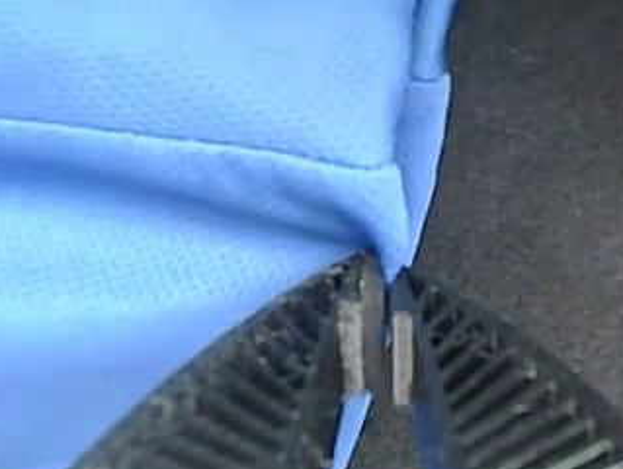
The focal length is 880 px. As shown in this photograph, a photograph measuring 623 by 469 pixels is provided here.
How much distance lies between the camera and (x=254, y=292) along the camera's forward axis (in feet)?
0.45

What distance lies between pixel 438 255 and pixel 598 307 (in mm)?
32

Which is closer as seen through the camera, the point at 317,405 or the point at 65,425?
the point at 317,405

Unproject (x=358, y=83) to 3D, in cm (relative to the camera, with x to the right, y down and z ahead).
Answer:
(0.7, -2.2, 12.9)

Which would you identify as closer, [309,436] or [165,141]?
[309,436]

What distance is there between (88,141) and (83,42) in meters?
0.01

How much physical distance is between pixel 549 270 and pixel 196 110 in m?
0.07

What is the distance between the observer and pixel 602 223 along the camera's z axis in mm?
158

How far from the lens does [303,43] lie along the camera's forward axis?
0.422 feet

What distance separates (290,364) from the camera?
11.0 cm

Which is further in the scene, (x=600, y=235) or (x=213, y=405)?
(x=600, y=235)

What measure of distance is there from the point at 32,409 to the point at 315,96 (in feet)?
0.22

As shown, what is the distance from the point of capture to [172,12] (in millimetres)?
129

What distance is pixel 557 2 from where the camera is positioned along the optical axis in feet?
0.47

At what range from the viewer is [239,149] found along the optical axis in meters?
0.13

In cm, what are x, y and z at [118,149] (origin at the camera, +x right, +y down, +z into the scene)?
(-2.8, -1.3, 13.5)

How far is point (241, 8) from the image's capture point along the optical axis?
0.13m

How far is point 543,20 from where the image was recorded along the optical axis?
14.6cm

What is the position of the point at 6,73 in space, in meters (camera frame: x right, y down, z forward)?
(-0.044, -0.024, 0.133)

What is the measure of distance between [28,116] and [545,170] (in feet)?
0.28

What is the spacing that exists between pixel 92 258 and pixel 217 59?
1.43 inches
